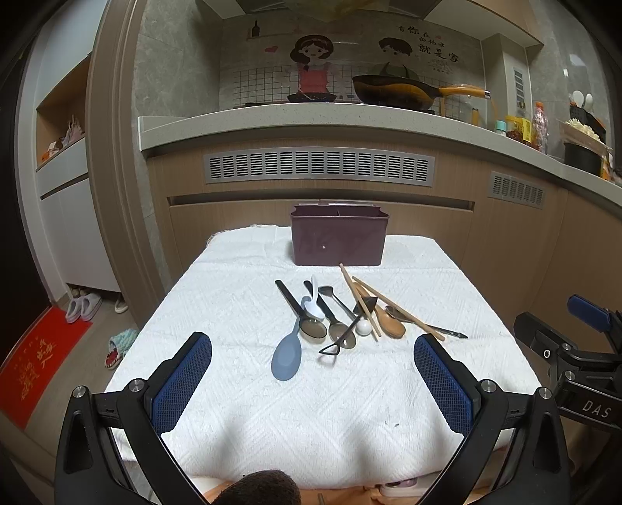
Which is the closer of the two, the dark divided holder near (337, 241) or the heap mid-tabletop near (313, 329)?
the heap mid-tabletop
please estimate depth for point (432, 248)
55.0 centimetres
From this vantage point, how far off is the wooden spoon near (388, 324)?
32.0 centimetres
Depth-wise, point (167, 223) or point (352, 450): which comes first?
point (352, 450)
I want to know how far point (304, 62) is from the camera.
82.1 centimetres
